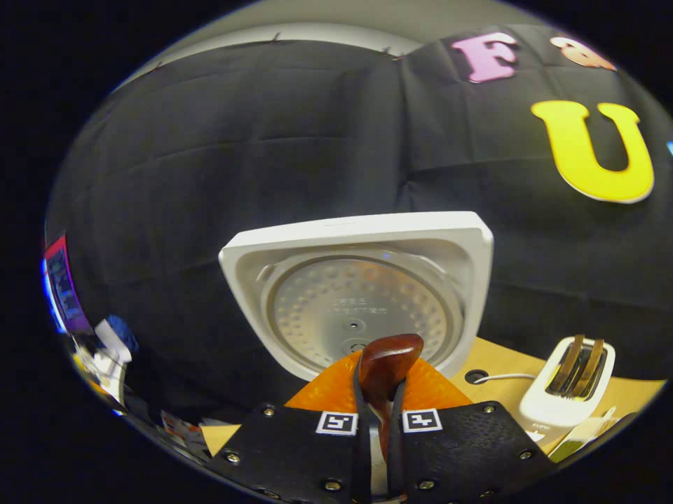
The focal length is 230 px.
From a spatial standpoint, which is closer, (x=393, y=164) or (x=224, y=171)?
(x=224, y=171)

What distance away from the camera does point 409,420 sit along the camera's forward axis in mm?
58

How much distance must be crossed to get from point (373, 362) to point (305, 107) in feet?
2.485

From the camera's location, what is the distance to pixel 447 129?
54.2 cm

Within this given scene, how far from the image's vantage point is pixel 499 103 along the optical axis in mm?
375

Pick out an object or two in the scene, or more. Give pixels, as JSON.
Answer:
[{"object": "lid", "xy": [361, 294]}, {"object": "toaster", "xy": [568, 388]}]

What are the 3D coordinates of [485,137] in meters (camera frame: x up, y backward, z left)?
(0.380, -0.458, -0.401)

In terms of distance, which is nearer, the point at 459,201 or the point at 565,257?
the point at 565,257

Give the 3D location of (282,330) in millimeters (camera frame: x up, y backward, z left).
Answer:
(-78, -187, 51)

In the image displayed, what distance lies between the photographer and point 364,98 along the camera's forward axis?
0.626 metres

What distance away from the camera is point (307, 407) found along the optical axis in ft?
0.251

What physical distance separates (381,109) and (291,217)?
550mm

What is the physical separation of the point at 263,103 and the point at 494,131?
684mm

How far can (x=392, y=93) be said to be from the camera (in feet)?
2.130

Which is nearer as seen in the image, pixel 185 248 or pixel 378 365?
pixel 378 365

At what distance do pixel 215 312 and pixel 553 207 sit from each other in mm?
942

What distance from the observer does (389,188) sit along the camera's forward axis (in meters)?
0.732

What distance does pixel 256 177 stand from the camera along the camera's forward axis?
578mm
